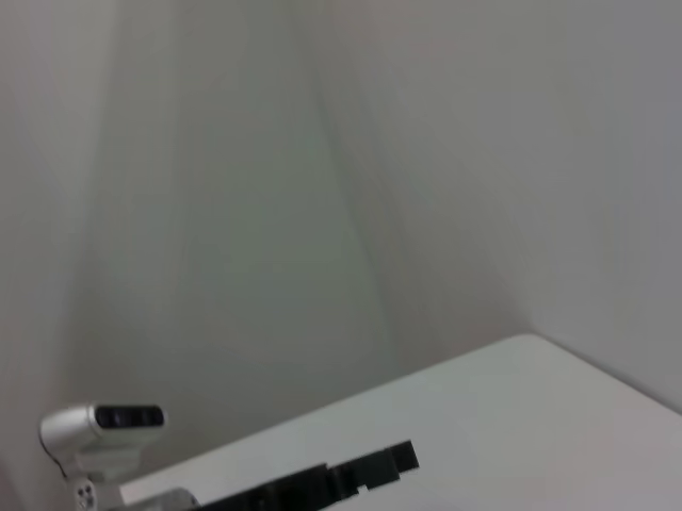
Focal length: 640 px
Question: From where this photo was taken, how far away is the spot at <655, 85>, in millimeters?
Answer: 510

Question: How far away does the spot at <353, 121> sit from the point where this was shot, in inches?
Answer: 40.2

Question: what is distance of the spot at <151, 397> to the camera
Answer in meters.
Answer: 0.975

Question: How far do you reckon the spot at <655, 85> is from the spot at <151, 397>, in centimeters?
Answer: 78.9

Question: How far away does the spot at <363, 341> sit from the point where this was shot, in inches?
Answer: 41.4

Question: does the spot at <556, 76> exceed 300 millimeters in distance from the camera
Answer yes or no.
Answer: Yes.

